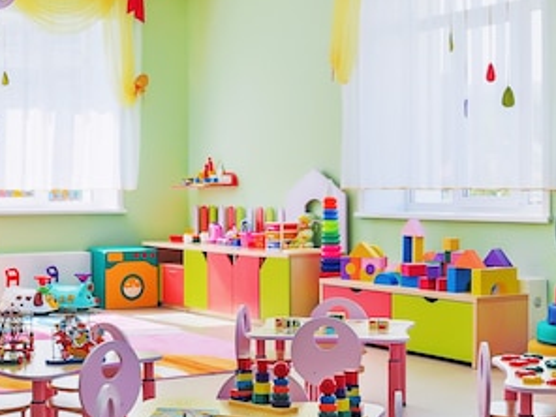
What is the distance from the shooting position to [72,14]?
11.8 m

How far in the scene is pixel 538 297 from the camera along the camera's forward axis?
8.29m

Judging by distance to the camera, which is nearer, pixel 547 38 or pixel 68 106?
pixel 547 38

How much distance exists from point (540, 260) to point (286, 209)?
3.14 m

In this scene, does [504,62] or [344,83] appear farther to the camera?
[344,83]

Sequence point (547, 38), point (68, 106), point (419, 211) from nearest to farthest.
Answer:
1. point (547, 38)
2. point (419, 211)
3. point (68, 106)

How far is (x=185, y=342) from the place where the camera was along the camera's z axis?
9.39m

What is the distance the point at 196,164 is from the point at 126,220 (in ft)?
3.16

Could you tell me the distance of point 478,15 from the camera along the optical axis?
8.68 m

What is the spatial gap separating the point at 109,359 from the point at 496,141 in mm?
3838

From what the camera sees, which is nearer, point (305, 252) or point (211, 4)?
point (305, 252)

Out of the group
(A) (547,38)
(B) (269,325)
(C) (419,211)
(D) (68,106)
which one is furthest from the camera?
(D) (68,106)

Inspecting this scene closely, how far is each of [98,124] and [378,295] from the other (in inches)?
171

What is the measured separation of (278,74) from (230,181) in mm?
1274

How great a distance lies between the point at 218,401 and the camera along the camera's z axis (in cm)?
451

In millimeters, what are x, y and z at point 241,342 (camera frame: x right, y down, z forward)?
(-193, 708, 6259)

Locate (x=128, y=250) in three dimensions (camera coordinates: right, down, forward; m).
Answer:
(-1.51, 0.43, 12.01)

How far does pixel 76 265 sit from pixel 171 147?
1689mm

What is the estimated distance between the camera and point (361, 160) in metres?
9.97

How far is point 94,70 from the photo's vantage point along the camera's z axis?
12065mm

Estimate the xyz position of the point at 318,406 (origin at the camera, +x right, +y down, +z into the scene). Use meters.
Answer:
(0.14, 0.70, 4.22)

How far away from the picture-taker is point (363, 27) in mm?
9846

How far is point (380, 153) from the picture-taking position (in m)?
9.73
